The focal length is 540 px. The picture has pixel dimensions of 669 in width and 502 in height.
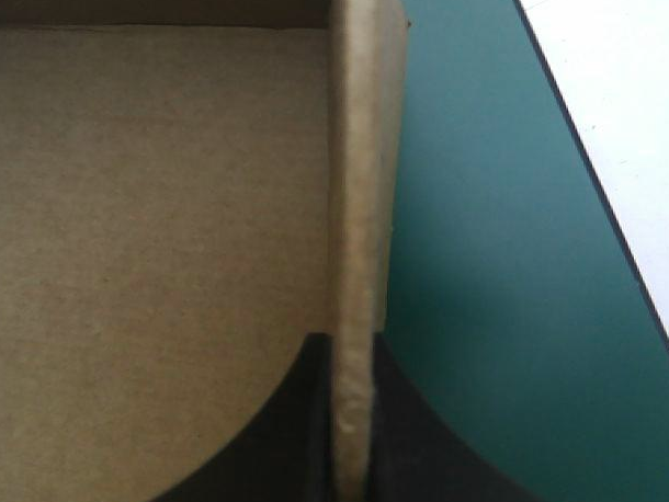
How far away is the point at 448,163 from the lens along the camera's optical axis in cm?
20.7

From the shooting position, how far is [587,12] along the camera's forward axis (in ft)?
0.67

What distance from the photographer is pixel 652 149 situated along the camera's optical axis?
20.4 centimetres

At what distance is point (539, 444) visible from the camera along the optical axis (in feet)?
0.68

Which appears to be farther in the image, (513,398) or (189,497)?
(513,398)

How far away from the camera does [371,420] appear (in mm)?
86

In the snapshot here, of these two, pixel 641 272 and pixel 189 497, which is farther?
pixel 641 272

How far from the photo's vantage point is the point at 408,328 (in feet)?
0.69

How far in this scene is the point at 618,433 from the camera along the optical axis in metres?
0.20

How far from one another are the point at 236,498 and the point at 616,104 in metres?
0.20

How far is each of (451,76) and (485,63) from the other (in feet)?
0.04

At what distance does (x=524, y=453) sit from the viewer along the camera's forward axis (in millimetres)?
208

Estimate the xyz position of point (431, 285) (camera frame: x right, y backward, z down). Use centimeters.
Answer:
(3.8, -21.0, 1.3)

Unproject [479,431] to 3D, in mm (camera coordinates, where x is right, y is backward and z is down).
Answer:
(55, -210, 69)

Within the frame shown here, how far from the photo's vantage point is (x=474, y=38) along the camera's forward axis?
20.4 centimetres

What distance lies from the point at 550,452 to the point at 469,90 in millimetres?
140

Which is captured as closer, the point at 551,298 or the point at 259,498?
the point at 259,498

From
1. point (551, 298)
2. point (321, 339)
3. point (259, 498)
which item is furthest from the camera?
point (551, 298)

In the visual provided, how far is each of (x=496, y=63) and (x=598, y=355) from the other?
0.382ft

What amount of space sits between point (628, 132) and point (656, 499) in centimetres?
13.7

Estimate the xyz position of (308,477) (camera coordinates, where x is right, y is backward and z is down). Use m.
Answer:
(-0.003, -0.070, 0.028)

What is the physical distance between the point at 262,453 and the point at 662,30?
0.704ft

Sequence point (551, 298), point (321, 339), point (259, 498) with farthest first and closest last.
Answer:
1. point (551, 298)
2. point (321, 339)
3. point (259, 498)
